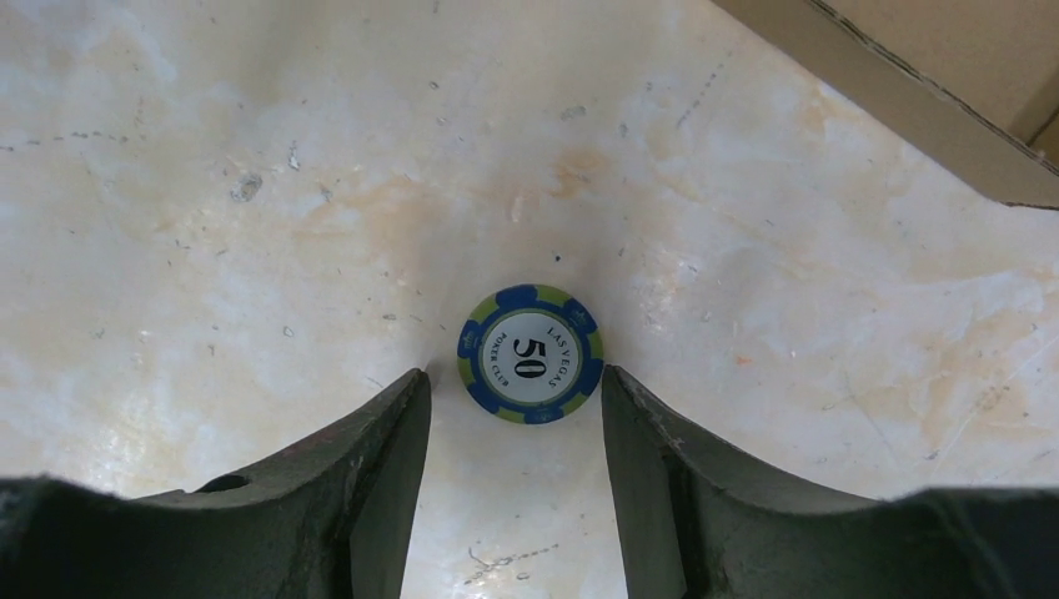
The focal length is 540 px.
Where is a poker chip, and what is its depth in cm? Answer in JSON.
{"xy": [531, 342], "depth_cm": 14.6}
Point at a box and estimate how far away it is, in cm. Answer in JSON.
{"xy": [943, 65], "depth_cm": 12.9}
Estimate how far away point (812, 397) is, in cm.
15.3
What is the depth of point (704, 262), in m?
0.143
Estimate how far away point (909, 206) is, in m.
0.139
